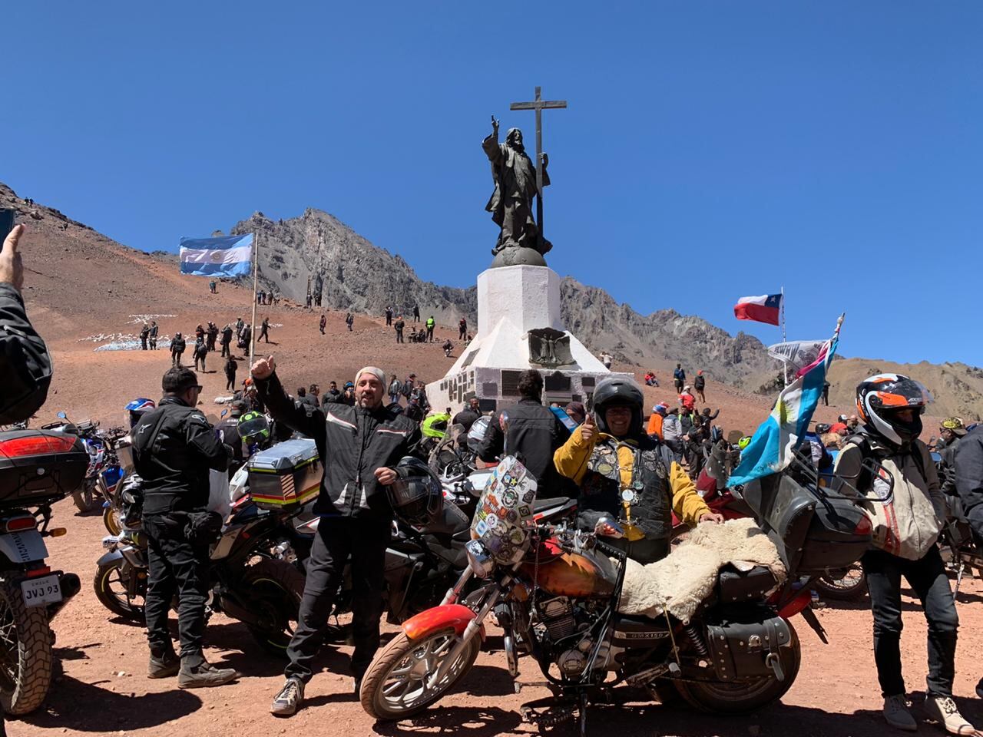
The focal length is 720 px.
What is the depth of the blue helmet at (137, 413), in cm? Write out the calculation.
Endpoints: (129, 426), (154, 402)
Actual span ≈ 25.5 cm
Span in the image = sqrt((154 - 129)^2 + (426 - 402)^2) = 35 px
Depth = focal length * actual span / span in the image = 720 * 25.5 / 35 = 524.6 cm
